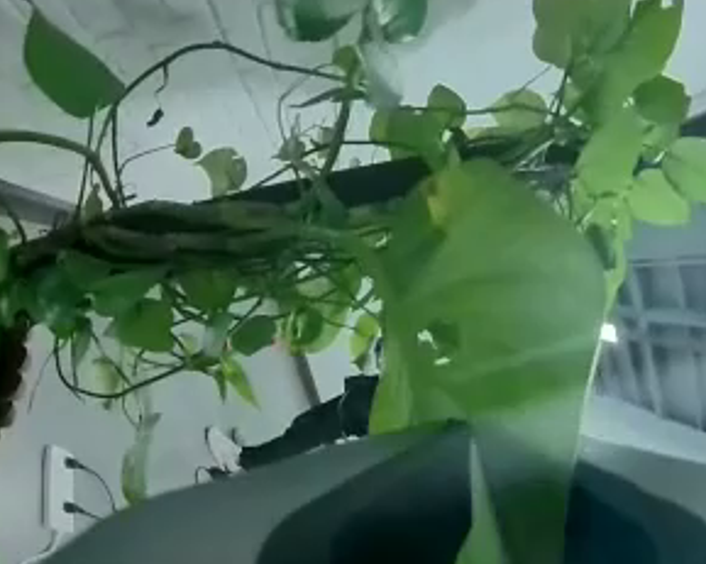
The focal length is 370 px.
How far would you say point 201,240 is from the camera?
45.2cm

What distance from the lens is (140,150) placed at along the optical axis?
95.4 centimetres

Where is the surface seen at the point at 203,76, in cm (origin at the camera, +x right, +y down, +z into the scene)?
(-32.0, -39.4, 69.9)

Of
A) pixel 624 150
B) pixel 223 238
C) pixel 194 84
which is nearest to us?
pixel 624 150

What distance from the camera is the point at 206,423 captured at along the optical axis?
215.3 centimetres

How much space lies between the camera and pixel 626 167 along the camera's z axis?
332 millimetres

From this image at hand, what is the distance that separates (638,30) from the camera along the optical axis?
24.1 centimetres

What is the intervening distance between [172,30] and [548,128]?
24.99 inches

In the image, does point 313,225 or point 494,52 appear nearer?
point 313,225

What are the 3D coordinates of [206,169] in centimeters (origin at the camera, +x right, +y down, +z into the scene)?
(-28.1, -20.1, 69.7)

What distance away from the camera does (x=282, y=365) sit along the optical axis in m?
5.050

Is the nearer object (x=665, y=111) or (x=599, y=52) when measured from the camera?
(x=599, y=52)

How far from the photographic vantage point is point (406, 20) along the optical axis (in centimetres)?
23.0

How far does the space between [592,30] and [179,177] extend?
121.9 centimetres

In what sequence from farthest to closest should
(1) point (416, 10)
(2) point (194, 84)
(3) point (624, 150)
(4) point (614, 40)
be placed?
(2) point (194, 84)
(3) point (624, 150)
(4) point (614, 40)
(1) point (416, 10)

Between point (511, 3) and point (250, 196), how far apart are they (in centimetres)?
59.2

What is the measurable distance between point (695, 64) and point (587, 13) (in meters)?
1.104

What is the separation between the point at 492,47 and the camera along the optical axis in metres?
0.700

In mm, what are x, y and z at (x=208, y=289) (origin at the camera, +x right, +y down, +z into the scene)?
(-178, 11, 474)

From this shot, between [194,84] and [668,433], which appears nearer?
[194,84]

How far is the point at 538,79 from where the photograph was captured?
0.868m

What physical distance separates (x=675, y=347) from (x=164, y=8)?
389.5 cm

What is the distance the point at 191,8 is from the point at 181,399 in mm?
2008
